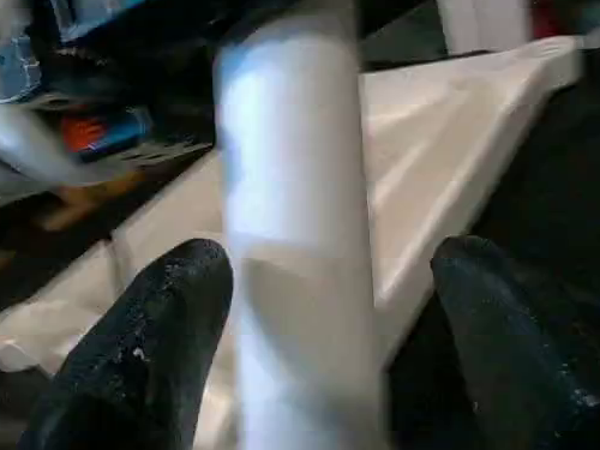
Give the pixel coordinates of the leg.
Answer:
(299, 233)

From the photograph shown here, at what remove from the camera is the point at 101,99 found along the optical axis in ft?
0.42

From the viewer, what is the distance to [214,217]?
0.51m

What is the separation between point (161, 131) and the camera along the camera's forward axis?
0.13 meters

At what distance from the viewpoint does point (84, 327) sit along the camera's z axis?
1.402ft

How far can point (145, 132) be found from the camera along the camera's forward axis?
0.430 ft

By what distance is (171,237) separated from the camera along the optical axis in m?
0.50

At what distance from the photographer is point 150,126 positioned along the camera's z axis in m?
0.13
